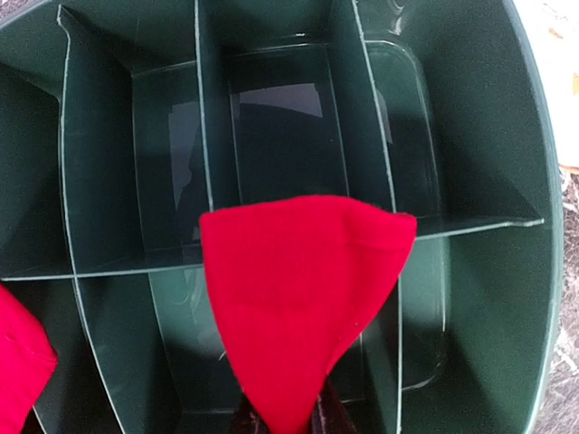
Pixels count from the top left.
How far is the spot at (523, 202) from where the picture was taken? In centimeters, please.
around 9.6 cm

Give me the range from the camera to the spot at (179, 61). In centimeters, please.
around 15.4 cm

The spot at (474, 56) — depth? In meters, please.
around 0.107 m

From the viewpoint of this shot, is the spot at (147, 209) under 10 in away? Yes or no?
yes

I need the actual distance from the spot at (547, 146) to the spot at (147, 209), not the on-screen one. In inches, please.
around 7.3 in

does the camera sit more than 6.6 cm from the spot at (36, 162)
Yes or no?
yes

